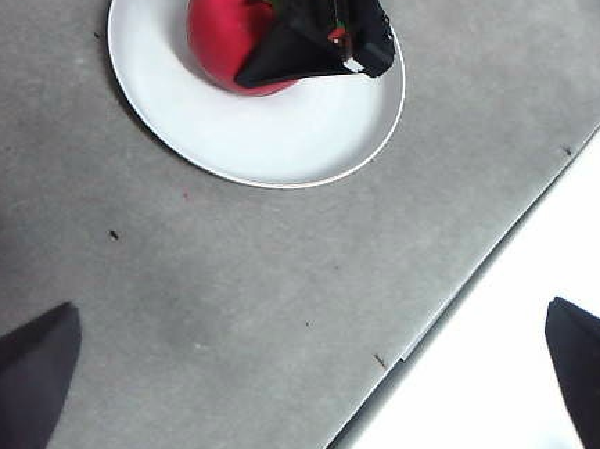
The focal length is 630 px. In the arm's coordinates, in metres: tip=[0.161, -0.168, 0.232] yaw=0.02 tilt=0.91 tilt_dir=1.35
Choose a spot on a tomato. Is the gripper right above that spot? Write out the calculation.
Tomato: pixel (225, 20)
Spot straight below the gripper: (192, 440)
Offset right in the image ≈ -0.008 m, after correcting for the viewing angle (in raw pixels, the point is right of the landing spot)
Offset up in the image ≈ 0.197 m
Image right, in the arm's axes = (cos(yaw), sin(yaw)) = (cos(0.02), sin(0.02)) = (1.000, 0.020)
Image up, in the arm's axes = (-sin(yaw), cos(yaw)) = (-0.020, 1.000)
Move = offset right · image right + offset up · image up = -0.008 · (1.000, 0.020) + 0.197 · (-0.020, 1.000) = (-0.012, 0.197) m
Target = tip + move = (0.161, -0.168) + (-0.012, 0.197) = (0.149, 0.029) m
Distance to move = √((-0.012)² + 0.197²) = 0.197 m
Lined up (within 0.02 m)? 0.197 ≥ 0.02, so no
